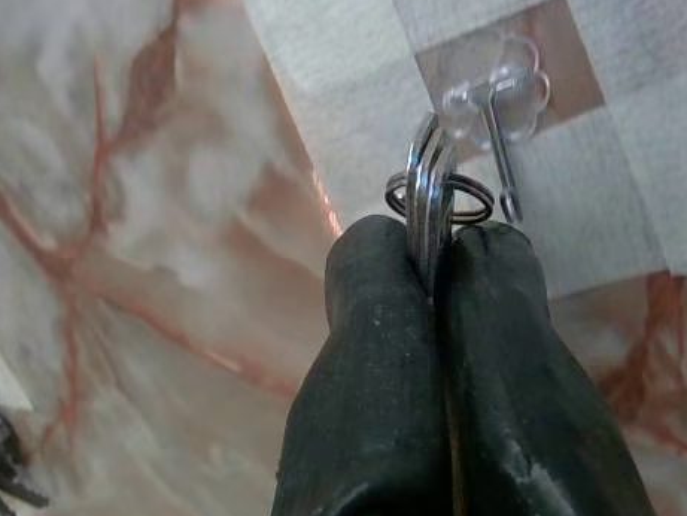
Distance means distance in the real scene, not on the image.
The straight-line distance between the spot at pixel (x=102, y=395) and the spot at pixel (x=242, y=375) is 0.08 metres.
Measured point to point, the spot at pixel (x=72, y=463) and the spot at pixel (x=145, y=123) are 0.19 metres apart.
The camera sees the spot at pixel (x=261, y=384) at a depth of 0.19 metres.
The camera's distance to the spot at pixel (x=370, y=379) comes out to 0.06 metres.
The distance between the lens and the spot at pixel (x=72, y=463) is 0.28 metres.
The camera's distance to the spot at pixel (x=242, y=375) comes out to 0.19 metres.
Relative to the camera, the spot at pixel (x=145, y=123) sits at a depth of 0.17 metres.
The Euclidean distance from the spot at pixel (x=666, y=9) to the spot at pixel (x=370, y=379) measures 0.08 metres.
